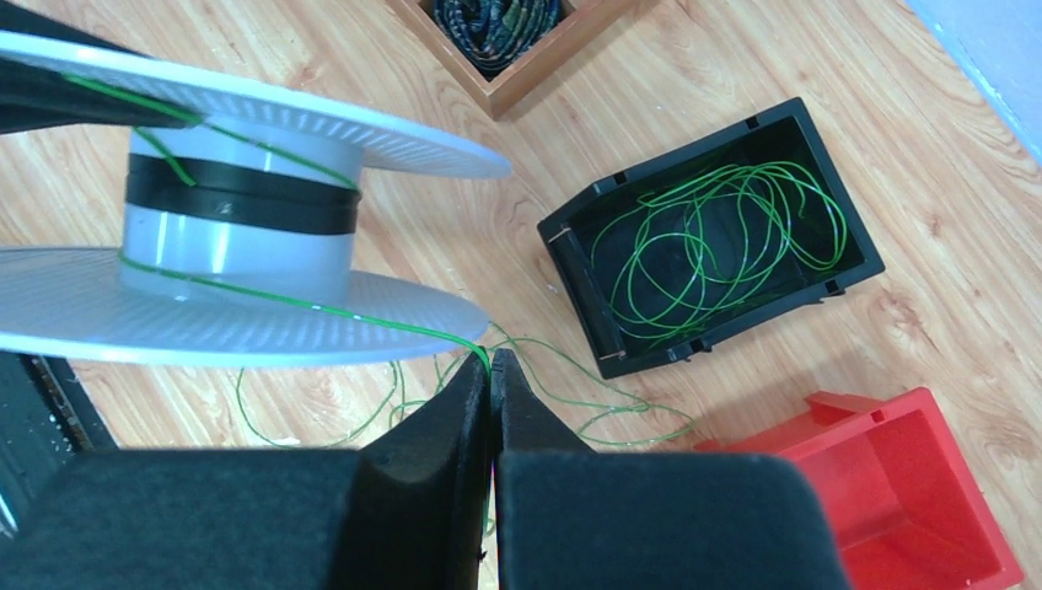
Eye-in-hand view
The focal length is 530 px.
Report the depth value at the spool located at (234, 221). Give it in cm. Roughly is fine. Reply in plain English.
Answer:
The estimated depth of the spool located at (234, 221) from the camera is 17 centimetres.
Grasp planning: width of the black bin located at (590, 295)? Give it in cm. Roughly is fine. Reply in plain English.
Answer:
To fit around the black bin located at (590, 295), the fingers should spread 12 centimetres.
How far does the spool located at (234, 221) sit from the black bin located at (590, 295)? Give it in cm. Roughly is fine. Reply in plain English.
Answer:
Straight-line distance, the black bin located at (590, 295) to the spool located at (234, 221): 24 centimetres.
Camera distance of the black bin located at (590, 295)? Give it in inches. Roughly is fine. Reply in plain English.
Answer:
Along the camera's viewing axis, the black bin located at (590, 295) is 14 inches out.
